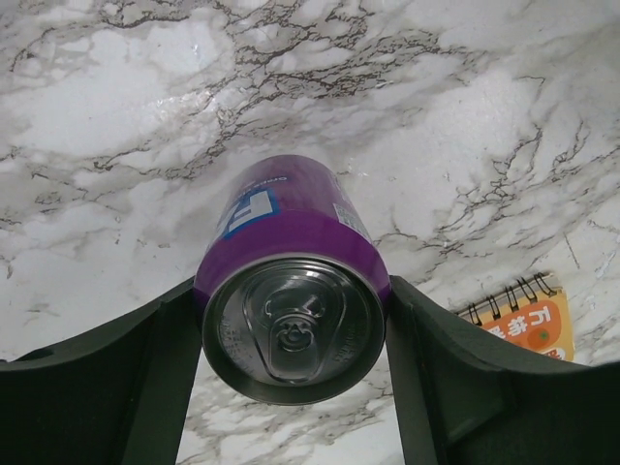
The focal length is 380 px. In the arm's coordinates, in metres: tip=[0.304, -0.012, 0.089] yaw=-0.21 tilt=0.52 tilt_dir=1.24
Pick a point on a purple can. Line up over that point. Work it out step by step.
Purple can: pixel (291, 262)
Spot straight below the gripper: (295, 284)
Gap right in the picture ~ -0.002 m
Gap up in the picture ~ 0.026 m
Picture right, in the arm's axes = (cos(yaw), sin(yaw)) = (cos(-0.21), sin(-0.21)) = (0.978, -0.208)
Picture up, in the arm's axes = (-sin(yaw), cos(yaw)) = (0.208, 0.978)
Move = gap right * picture right + gap up * picture up = -0.002 * (0.978, -0.208) + 0.026 * (0.208, 0.978) = (0.003, 0.026) m
Target = tip + move = (0.304, -0.012) + (0.003, 0.026) = (0.307, 0.014) m
Length of the move = sqrt(0.003**2 + 0.026**2) = 0.026 m
Lined up already (within 0.02 m)? 0.026 >= 0.02, so no
